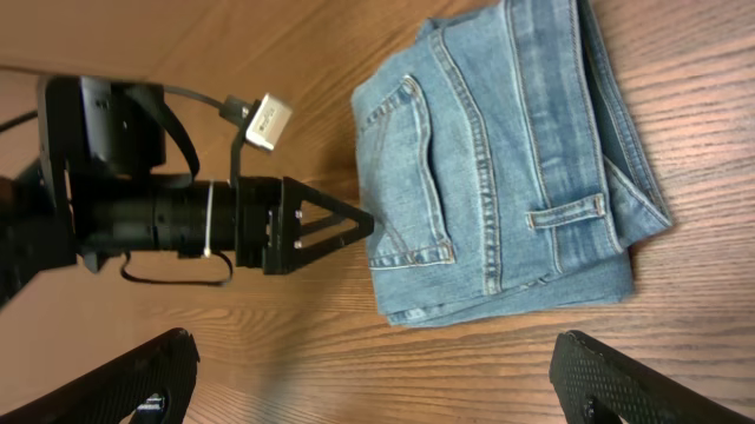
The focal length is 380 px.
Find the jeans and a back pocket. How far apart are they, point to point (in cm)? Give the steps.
Jeans: at (510, 192), depth ≈ 25.6 cm
Back pocket: at (407, 242), depth ≈ 29.9 cm
Difference in the image plane ≈ 7.5 cm
Depth difference = 29.9 - 25.6 = 4.3 cm
Straight-line distance = sqrt(difference in the image plane^2 + depth difference^2) = sqrt(7.5^2 + 4.3^2) = 8.6 cm
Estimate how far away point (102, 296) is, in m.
0.881
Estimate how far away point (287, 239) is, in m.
0.267
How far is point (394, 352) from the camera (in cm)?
37.9
